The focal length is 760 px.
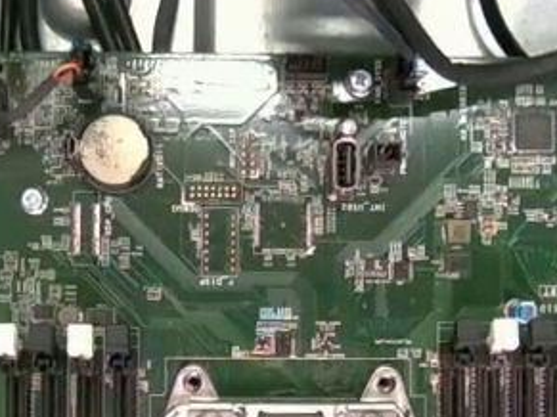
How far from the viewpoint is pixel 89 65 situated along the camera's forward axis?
0.213 meters

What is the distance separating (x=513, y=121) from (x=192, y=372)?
12.0cm

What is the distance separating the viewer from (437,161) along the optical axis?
0.229 meters

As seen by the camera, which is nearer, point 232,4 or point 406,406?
point 406,406

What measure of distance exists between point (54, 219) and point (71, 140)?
0.91 inches

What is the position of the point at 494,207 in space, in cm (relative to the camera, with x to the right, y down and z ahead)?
(6.3, 0.0, 22.8)

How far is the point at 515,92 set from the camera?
23.3 cm

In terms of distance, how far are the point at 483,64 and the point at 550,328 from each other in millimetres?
76

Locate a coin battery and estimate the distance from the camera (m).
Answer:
(110, 148), 0.218 m

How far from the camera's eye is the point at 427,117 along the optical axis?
9.08 inches

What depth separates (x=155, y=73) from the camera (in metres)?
0.228

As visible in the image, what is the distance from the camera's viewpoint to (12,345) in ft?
0.643

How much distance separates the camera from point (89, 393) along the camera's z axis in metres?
0.209

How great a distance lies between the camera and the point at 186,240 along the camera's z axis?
0.221 metres

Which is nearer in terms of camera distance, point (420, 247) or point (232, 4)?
point (420, 247)

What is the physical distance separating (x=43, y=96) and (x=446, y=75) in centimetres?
10.9

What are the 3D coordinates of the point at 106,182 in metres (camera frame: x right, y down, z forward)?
(-0.049, -0.007, 0.217)
